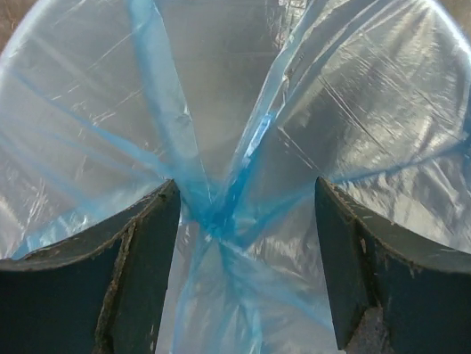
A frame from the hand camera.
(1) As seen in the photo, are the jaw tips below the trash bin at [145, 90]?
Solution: Yes.
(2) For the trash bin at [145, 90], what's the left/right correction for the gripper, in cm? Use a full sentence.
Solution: I need to move sideways to line up with the trash bin at [145, 90], and the move is 5.3cm left.
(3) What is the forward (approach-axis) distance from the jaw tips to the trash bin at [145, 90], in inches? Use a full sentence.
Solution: The remaining forward travel before the fingers are even with the trash bin at [145, 90] is 2.3in.
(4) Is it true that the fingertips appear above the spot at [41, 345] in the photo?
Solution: Yes.
